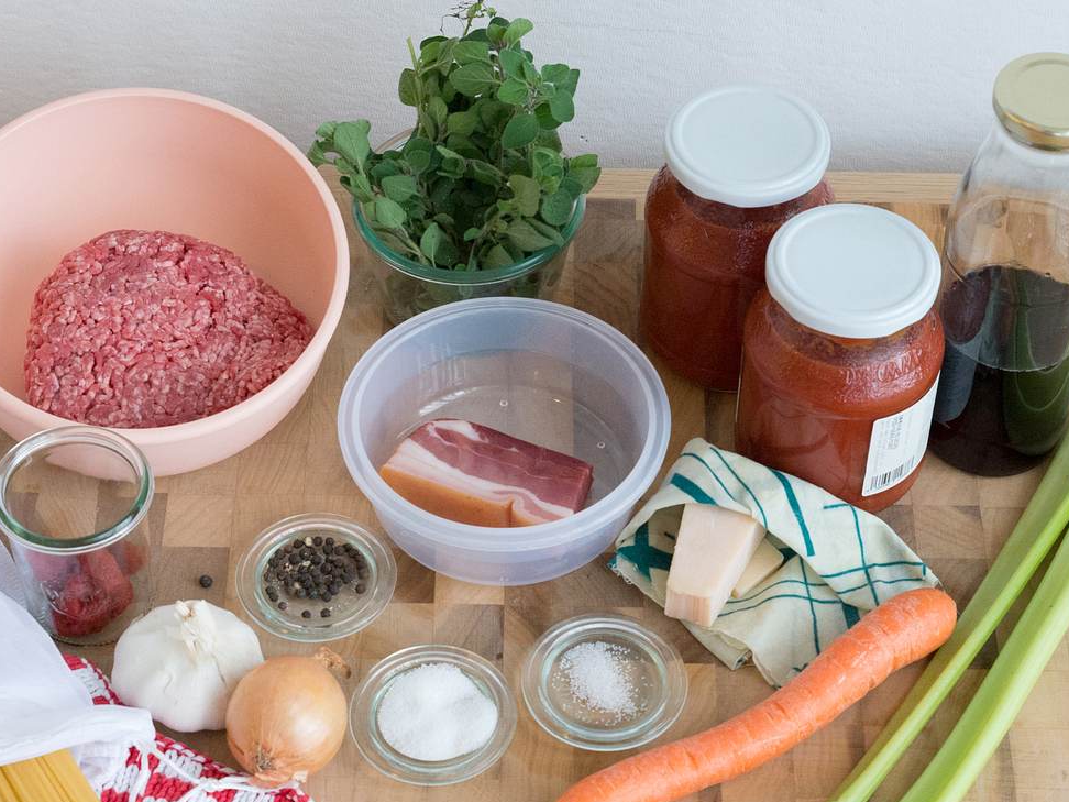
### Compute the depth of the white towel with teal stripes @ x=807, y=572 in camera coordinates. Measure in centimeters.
Around 107.3 cm.

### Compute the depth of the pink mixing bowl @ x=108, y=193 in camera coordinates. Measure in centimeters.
Around 117.7 cm.

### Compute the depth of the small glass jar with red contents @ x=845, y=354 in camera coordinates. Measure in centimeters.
Around 101.8 cm.

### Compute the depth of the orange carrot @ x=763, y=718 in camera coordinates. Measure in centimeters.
Around 101.8 cm.

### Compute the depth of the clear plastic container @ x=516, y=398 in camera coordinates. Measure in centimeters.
Around 115.4 cm.

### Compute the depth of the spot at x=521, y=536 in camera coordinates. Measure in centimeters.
Around 103.3 cm.

